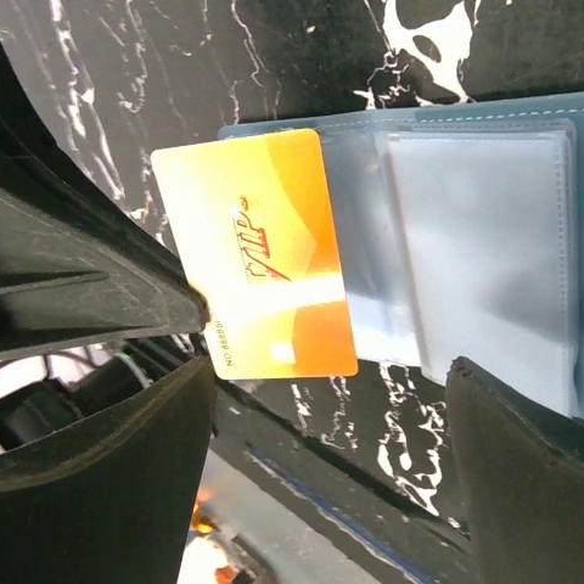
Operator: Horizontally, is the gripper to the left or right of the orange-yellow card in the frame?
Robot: right
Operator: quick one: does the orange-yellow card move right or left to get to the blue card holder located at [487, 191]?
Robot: right
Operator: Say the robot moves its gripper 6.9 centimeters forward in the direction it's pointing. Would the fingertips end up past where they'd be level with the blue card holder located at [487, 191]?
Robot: yes
